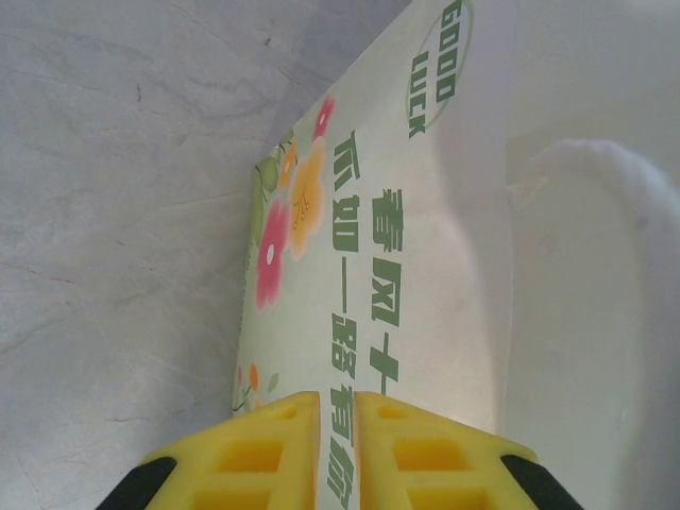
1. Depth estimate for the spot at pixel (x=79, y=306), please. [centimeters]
Looks like 28.0 cm.
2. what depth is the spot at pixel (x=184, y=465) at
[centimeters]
6.1 cm.
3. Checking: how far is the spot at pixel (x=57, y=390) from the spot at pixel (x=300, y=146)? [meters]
They're about 0.228 m apart.
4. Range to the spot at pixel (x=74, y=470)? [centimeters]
It's roughly 27.6 cm from the lens.
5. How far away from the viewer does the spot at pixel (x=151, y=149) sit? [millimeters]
303 mm or so.
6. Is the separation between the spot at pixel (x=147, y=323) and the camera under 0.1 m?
no
